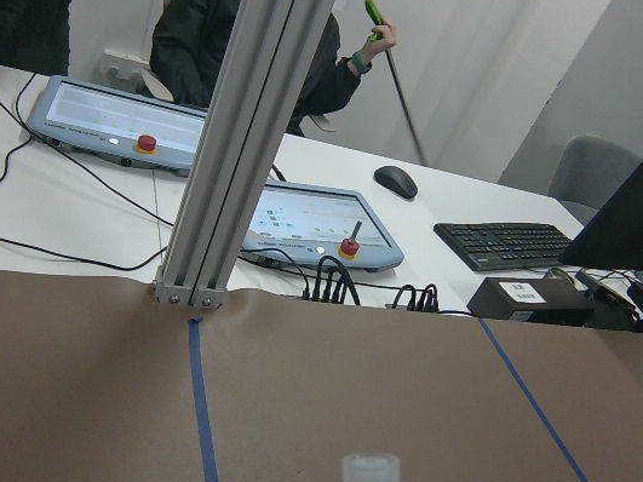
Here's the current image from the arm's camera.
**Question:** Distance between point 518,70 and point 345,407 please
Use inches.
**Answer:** 83.2 inches

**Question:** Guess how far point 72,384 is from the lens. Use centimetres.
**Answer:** 45.0 centimetres

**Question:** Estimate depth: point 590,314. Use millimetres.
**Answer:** 1008 millimetres

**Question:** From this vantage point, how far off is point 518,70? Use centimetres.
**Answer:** 230.2 centimetres

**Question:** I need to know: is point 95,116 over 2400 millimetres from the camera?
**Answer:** No

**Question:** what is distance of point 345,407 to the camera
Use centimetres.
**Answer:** 53.9 centimetres

